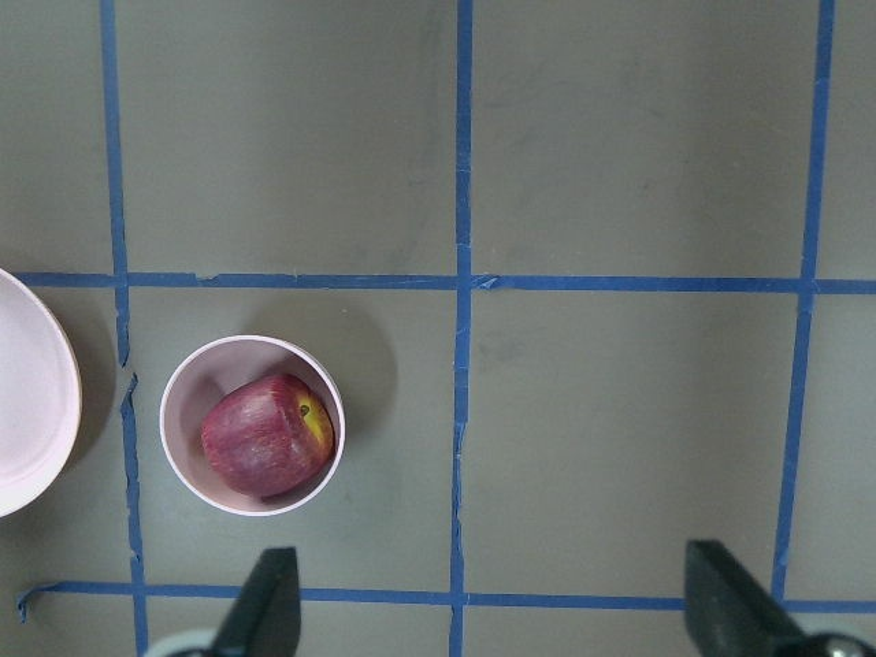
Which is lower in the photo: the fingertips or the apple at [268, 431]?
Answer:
the fingertips
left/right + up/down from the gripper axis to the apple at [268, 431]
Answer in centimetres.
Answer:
left 11.9 centimetres; down 2.8 centimetres
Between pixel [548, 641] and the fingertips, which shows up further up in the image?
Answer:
the fingertips
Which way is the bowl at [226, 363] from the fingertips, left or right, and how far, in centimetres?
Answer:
left 16.4 centimetres
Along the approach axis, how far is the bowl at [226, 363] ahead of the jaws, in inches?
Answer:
approximately 11.1 inches
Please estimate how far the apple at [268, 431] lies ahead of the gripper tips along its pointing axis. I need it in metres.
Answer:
approximately 0.225 metres
